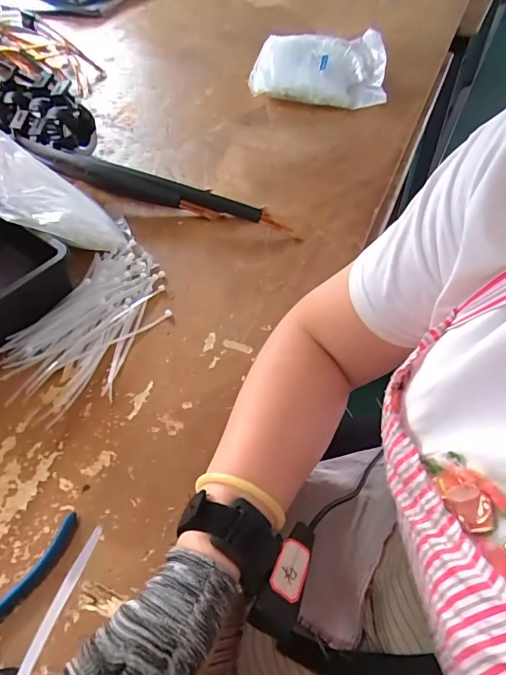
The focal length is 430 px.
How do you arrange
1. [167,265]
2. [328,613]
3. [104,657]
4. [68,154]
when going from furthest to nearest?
1. [68,154]
2. [167,265]
3. [328,613]
4. [104,657]

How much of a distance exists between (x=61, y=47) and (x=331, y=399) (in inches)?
34.31

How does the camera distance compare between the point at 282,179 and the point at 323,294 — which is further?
the point at 282,179

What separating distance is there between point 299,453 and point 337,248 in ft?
0.96

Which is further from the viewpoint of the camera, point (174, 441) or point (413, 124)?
point (413, 124)

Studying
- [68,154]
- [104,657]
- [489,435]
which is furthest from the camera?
[68,154]

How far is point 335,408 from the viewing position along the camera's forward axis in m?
0.36

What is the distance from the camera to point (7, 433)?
409 millimetres

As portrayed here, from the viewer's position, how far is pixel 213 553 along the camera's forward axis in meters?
0.28

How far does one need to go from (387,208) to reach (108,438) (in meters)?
0.46

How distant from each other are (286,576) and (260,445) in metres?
0.09

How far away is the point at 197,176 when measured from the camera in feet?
2.06

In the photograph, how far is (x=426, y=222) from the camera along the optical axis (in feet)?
0.91

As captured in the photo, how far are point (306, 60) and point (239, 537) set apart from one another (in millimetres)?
796

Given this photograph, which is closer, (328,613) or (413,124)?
(328,613)

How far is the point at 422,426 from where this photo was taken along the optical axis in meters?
0.24

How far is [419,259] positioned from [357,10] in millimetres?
1171

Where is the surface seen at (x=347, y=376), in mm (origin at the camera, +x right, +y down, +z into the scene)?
(82, 33, 376)

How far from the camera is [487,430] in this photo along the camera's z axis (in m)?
0.21

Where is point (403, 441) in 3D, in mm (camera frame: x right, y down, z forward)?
(86, 59, 247)

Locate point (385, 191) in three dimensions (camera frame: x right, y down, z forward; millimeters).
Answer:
(183, -203, 603)

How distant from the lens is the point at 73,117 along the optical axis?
24.96 inches

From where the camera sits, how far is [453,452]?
22.5 cm
